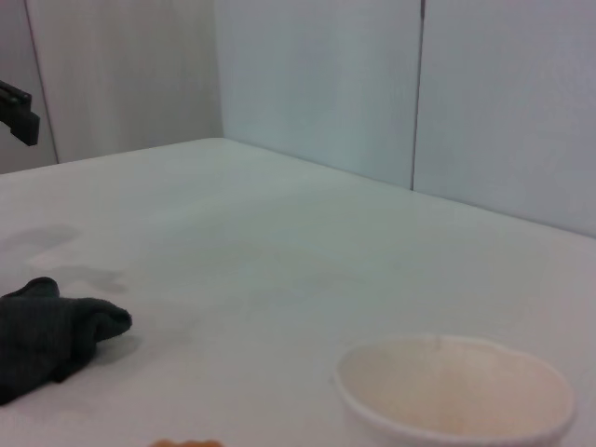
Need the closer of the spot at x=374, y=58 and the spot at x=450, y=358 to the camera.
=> The spot at x=450, y=358.
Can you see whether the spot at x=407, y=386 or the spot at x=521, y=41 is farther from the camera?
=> The spot at x=521, y=41.
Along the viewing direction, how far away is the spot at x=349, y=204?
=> 23 inches.
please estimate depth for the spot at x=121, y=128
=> 58 inches.
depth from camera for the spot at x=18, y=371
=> 12 inches.
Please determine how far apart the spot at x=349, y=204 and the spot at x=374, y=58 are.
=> 6 inches.
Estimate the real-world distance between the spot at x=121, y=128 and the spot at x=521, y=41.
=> 47 inches.
